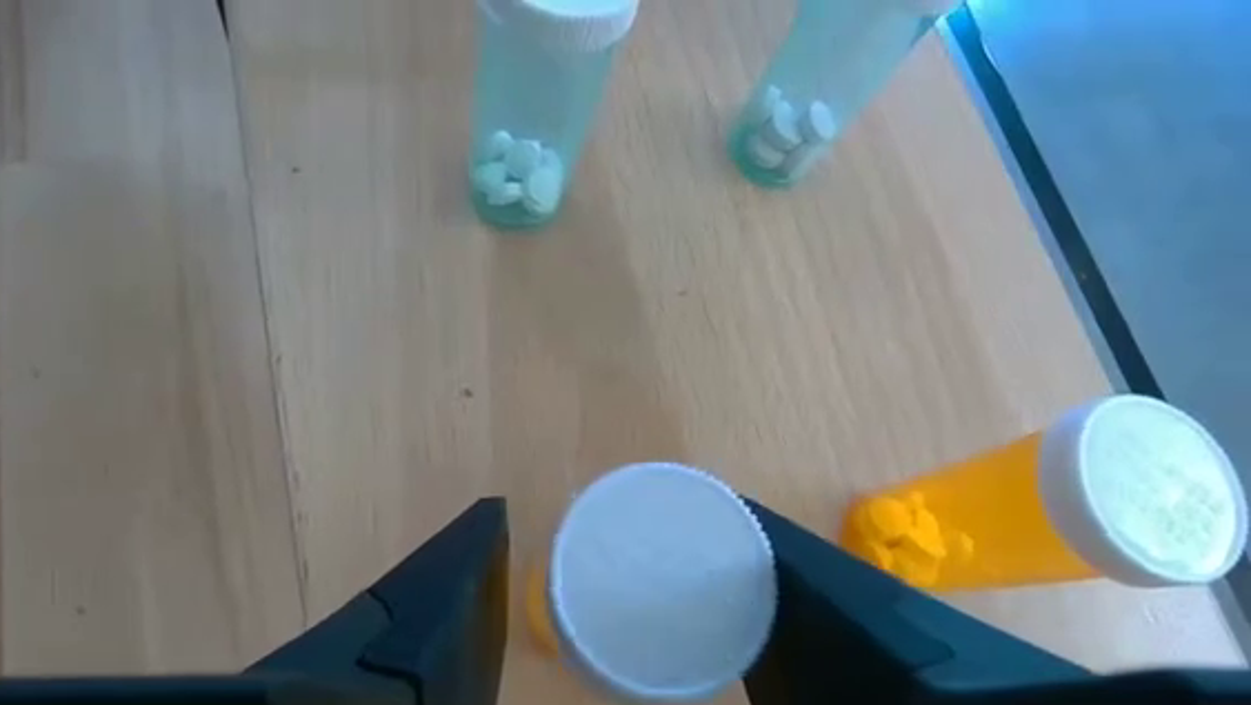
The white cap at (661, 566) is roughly three centimetres across.
